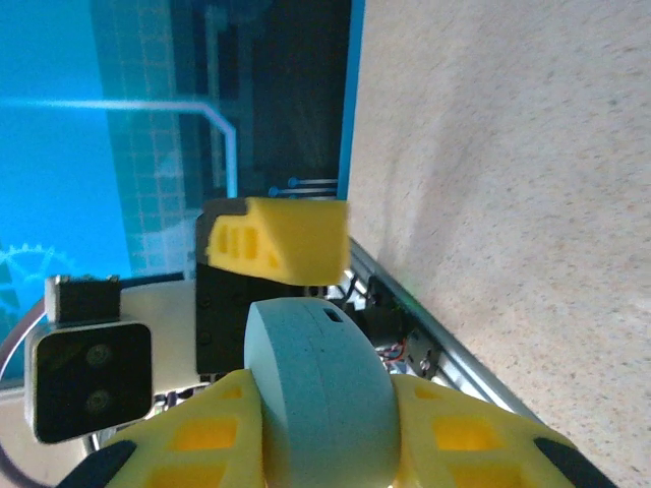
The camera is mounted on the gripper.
What's the camera's distance to pixel (101, 344)? Measure in cm.
15.3
From where this photo was taken, how far away is pixel (290, 50)? Measure in cm.
69.6
camera to pixel (534, 439) distance pls
Measure in cm.
6.1
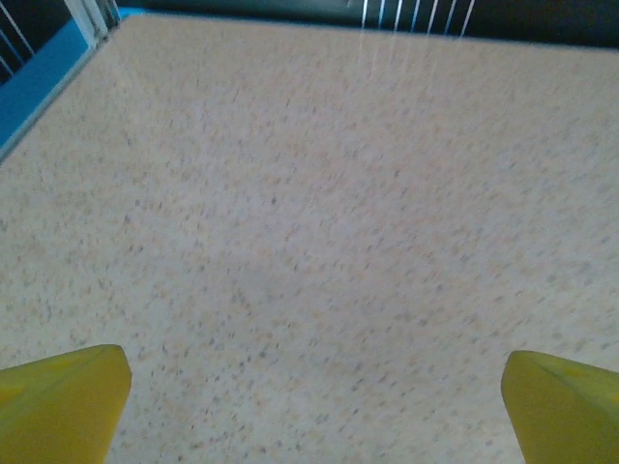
What's the camera's distance to pixel (0, 212)? Measure in cm.
27.0
From where this photo was taken, how far away is pixel (127, 199)? Measure in cm.
27.5
camera to pixel (342, 118) distance pls
Measure in cm.
32.4
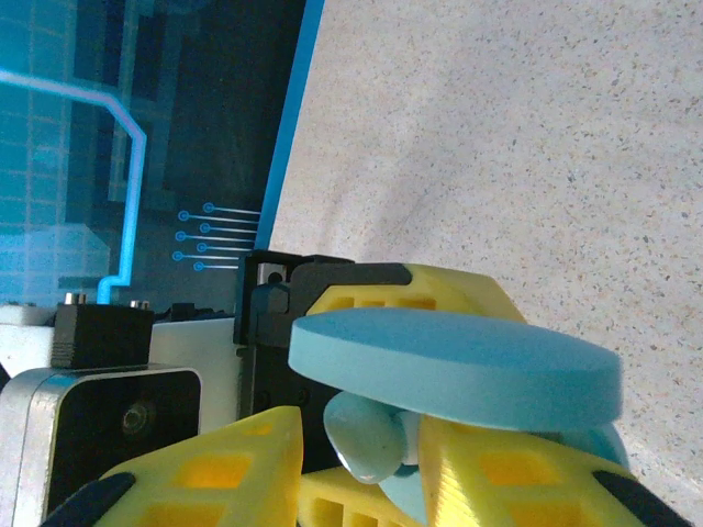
What's the camera's distance to pixel (417, 491)? Measure in cm.
9.6
From where this photo was taken, how far away is pixel (103, 70)? Measure in cm.
57.8
camera to pixel (577, 251) distance pls
Measure in cm.
33.2
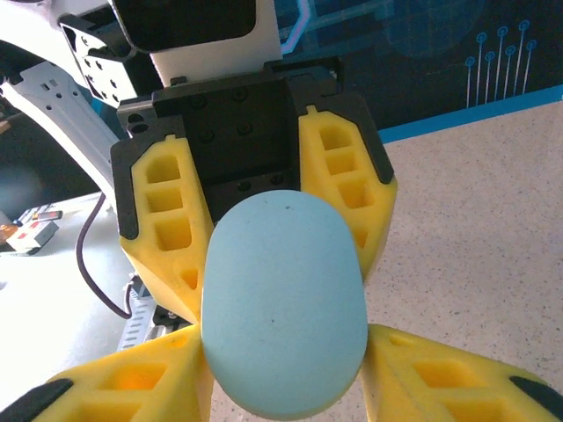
What's the camera's distance to pixel (439, 345)? Measure in cm.
7.5
From where this photo was taken, how far away is pixel (493, 366)? Measure in cm.
6.6
camera to pixel (486, 21) distance pls
Measure in cm.
62.3
